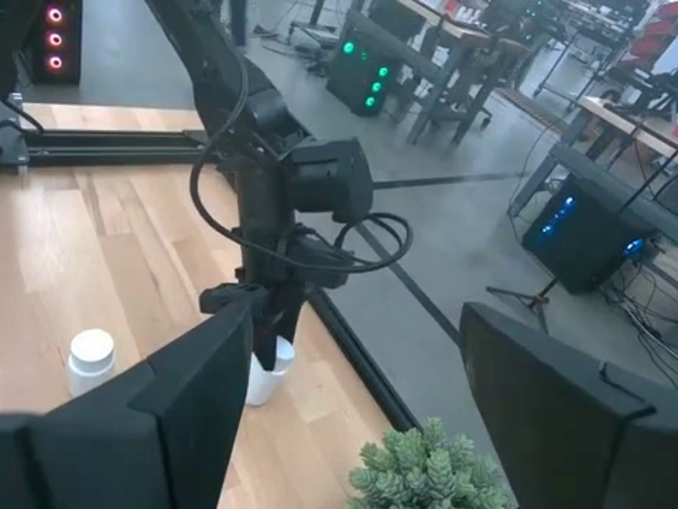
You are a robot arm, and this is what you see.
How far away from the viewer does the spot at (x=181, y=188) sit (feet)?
2.4 ft

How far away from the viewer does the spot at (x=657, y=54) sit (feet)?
12.1 ft

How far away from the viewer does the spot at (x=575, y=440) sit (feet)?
0.2 ft

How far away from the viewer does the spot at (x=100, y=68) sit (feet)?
9.1 ft

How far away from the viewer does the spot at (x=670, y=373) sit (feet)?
8.6 ft

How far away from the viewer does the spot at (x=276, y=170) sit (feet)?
1.4 ft

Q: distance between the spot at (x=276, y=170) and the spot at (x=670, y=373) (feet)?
9.7 ft

